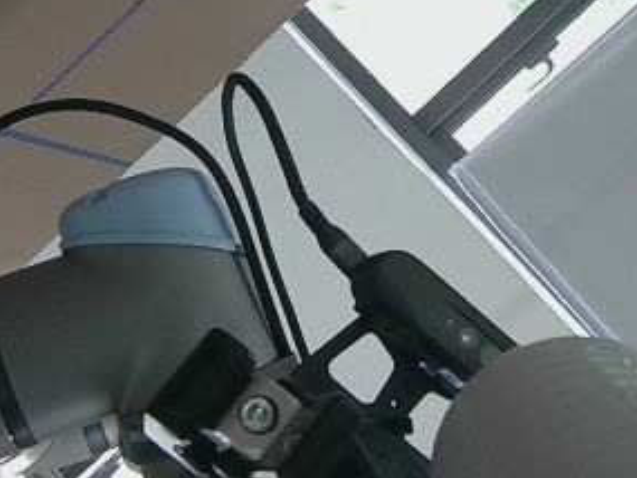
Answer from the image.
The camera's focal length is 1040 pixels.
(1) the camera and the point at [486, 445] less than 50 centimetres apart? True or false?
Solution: True.
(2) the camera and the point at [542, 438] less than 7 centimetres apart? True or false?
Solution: False.
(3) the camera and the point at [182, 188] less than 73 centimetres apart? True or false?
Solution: True.
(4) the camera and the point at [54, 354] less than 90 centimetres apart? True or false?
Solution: True.
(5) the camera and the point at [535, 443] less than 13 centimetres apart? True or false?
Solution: False.
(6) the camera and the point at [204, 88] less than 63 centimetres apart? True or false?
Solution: False.
